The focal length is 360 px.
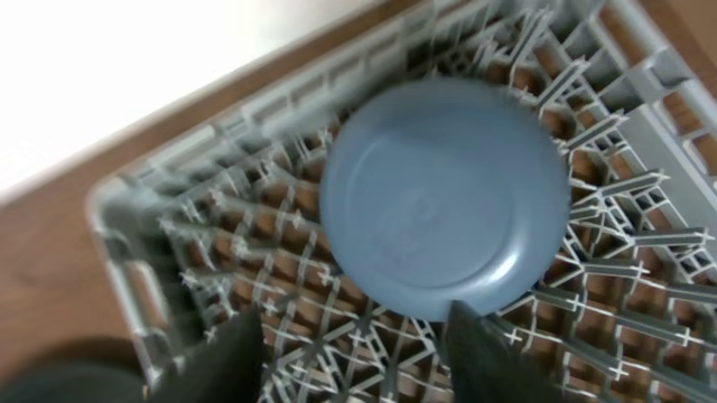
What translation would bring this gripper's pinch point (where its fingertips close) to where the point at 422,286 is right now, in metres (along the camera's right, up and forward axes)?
(0.052, -0.031, 0.185)

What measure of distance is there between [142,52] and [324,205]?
231 millimetres

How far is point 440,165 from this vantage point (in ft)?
0.888

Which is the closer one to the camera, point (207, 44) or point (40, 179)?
point (207, 44)

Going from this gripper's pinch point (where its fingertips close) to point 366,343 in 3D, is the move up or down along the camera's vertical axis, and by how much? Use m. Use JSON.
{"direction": "down", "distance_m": 0.104}

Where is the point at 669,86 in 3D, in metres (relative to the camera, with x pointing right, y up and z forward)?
(0.247, 0.089, 0.283)

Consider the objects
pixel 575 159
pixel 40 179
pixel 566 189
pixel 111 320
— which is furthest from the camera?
pixel 40 179

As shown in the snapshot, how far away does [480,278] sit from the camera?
10.37 inches

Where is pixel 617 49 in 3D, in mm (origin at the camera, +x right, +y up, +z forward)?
(218, 125, 299)

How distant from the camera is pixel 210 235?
386 mm

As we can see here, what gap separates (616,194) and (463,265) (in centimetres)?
18.4

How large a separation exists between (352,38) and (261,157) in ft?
0.554

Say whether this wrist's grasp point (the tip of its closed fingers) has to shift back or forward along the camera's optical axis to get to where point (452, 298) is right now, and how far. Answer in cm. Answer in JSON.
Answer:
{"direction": "forward", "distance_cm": 17.7}

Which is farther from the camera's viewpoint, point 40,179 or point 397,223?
point 40,179

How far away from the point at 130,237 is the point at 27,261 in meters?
0.198

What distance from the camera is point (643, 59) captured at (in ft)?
0.939

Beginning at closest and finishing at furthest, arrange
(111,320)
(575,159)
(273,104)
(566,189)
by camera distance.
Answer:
(566,189)
(273,104)
(575,159)
(111,320)

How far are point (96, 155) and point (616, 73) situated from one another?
0.553 metres

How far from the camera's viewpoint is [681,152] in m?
0.299

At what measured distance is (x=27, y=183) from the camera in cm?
43.9

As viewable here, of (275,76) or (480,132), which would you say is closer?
(480,132)

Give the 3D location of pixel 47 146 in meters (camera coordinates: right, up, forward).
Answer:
(-0.344, 0.060, 0.402)

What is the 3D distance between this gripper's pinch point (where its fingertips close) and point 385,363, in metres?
0.287

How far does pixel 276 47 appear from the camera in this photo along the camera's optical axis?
1.354 feet

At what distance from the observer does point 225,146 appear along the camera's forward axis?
0.331m

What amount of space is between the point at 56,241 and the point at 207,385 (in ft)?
1.601

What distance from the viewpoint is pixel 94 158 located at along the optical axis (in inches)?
17.02
